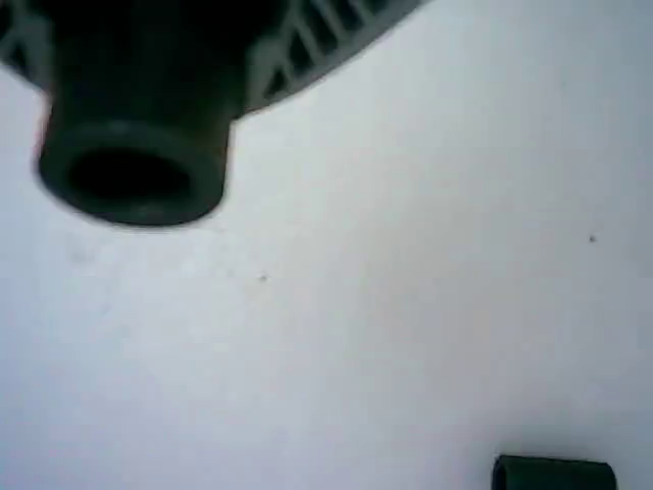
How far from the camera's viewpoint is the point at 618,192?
1.049 feet

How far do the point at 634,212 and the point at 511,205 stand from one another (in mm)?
82

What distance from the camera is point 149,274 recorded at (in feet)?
1.018

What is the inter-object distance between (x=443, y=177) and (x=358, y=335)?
0.125 metres

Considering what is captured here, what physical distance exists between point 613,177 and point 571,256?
0.066 meters

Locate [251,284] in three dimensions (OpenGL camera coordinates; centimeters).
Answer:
(-4.6, -3.1, -30.8)

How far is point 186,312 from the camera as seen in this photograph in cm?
30.4

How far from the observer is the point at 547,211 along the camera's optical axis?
0.318 metres

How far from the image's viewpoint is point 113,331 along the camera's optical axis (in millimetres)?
301

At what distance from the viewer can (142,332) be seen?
0.301m

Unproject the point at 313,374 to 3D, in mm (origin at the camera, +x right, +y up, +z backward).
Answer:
(-4, -86, -293)

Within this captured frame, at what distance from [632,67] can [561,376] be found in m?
0.230

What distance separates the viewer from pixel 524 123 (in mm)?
333

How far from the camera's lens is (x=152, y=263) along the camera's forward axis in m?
0.312
